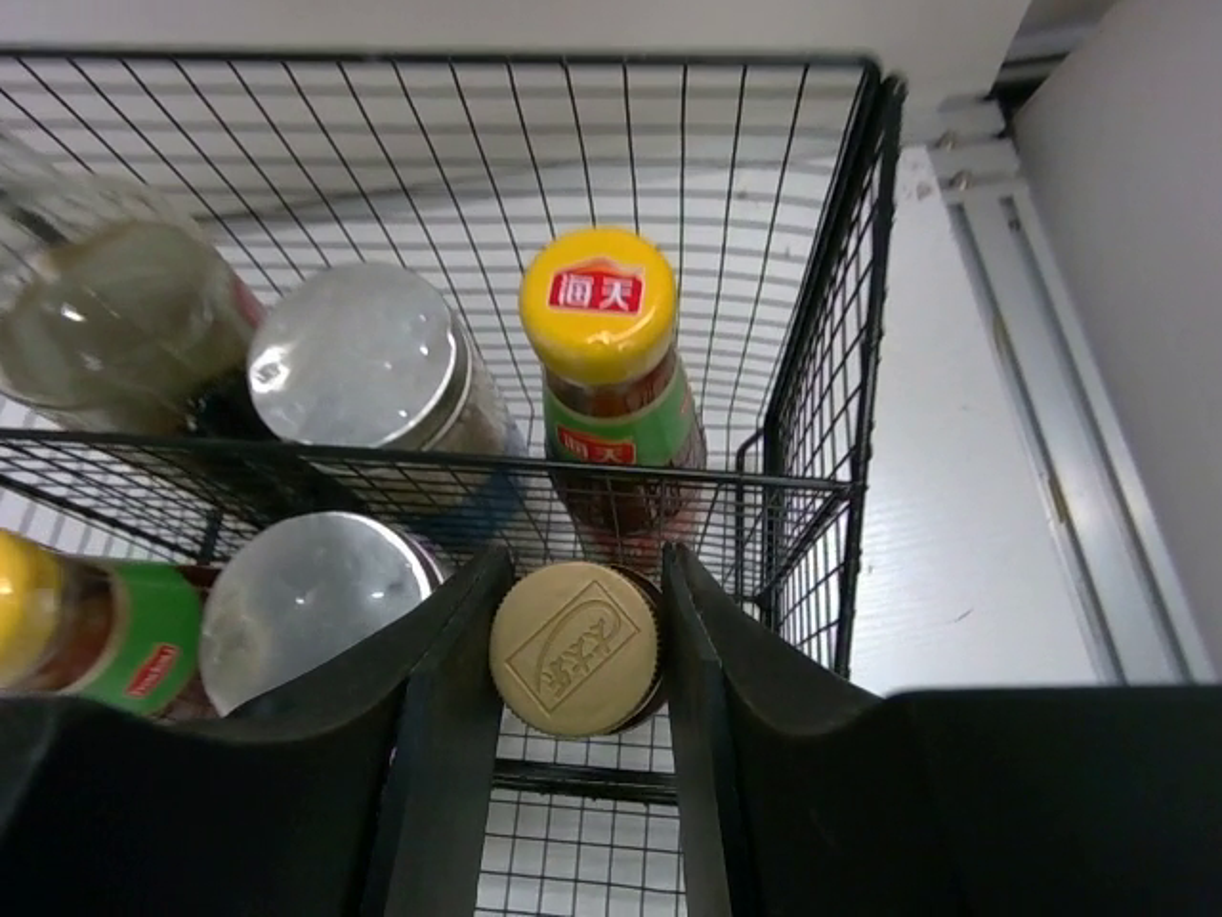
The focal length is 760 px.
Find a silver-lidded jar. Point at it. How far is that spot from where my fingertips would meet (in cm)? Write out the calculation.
Where the fingertips would meet: pixel (588, 562), depth ≈ 14.9 cm
Silver-lidded jar: pixel (319, 581), depth ≈ 17.9 cm
Forward = object depth - fingertip depth = 17.9 - 14.9 = 3.0 cm
Right of the fingertips ≈ -6.5 cm
Down from the fingertips ≈ 0.9 cm
Total distance = sqrt(forward^2 + right^2 + down^2) = sqrt(3.0^2 + (-6.5)^2 + 0.9^2) = 7.2 cm
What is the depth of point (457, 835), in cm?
9.8
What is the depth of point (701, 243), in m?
0.42
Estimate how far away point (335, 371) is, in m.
0.20
